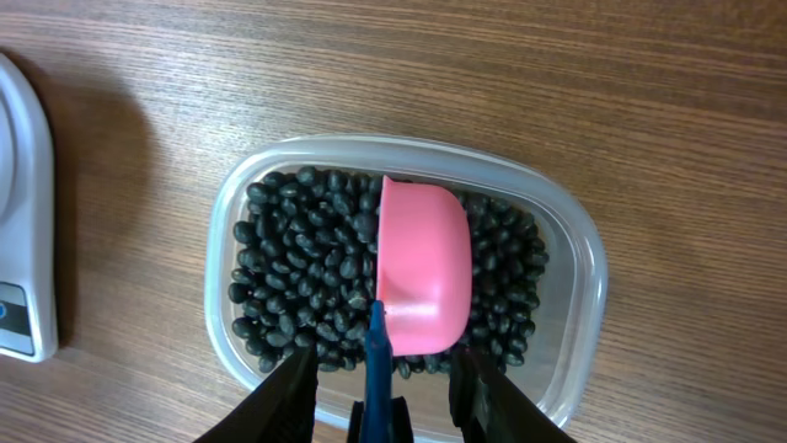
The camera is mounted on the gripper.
Of the bowl at 451,166 and the scale at 28,324, the one closer to the gripper's fingertips is the bowl.
The pink scoop at 424,260 lies to the gripper's right.
Looking down the gripper's axis, the fingertips are behind the pink scoop at 424,260 by 0.05 m.
